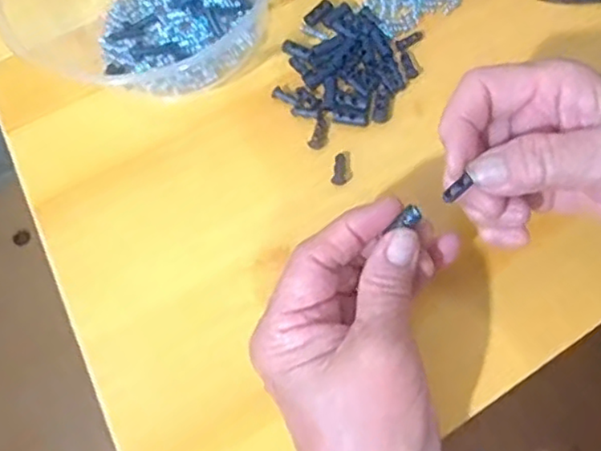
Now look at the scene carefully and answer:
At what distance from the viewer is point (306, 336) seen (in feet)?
0.82

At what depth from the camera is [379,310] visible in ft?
0.81

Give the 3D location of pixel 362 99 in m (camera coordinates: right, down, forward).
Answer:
(0.034, -0.068, 0.335)

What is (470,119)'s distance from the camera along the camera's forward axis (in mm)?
235

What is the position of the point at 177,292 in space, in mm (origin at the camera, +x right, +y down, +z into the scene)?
(-52, 28, 323)

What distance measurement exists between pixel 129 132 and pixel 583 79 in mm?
233

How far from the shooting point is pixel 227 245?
32.8 cm

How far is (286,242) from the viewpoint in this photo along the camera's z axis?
32.4cm

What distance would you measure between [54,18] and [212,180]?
0.457 ft

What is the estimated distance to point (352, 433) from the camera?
23.3 centimetres

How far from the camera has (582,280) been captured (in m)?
0.29

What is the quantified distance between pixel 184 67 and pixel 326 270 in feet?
0.53

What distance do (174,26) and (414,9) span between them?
135 millimetres

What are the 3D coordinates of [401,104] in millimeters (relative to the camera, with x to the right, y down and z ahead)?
(55, -65, 333)

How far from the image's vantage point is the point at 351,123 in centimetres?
33.3

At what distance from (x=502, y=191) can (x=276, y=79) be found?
0.547 feet

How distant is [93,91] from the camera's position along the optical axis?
1.186 feet

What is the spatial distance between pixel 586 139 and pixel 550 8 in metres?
0.16
